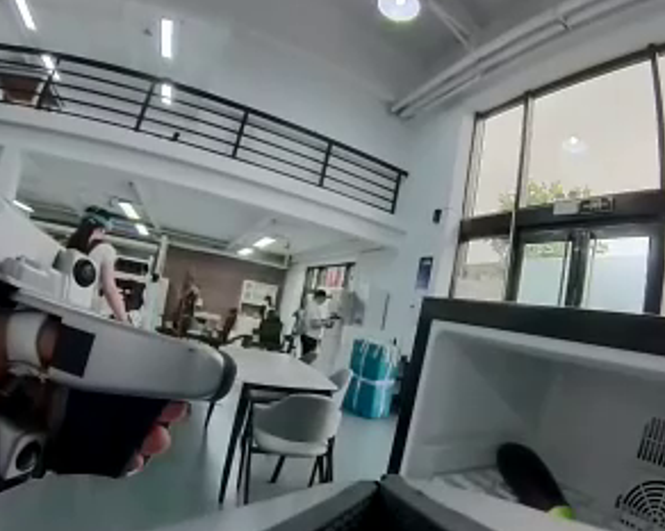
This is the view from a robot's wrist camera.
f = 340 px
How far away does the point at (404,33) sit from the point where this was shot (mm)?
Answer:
Estimated at 4310 millimetres.
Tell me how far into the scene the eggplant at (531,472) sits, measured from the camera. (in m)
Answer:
0.254 metres from the camera.
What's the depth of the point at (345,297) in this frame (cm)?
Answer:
549.2 centimetres or so.
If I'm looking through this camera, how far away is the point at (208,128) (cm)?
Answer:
I'd say 419.8 centimetres.
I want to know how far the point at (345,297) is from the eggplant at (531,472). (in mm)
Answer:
Best guess: 5248 millimetres.
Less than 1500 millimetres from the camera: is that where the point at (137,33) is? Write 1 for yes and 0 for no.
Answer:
0
